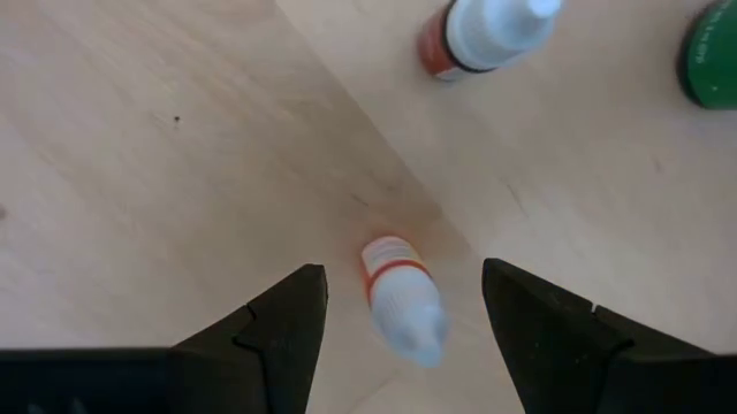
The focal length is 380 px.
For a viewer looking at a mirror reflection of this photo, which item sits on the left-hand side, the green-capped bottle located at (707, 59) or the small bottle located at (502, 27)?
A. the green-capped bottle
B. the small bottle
A. the green-capped bottle

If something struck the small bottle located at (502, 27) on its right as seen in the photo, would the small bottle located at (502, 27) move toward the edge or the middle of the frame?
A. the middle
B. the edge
A. the middle

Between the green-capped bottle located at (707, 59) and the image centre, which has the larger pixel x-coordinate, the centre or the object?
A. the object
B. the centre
A. the object

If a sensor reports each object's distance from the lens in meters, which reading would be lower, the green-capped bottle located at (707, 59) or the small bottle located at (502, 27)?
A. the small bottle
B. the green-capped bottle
A. the small bottle

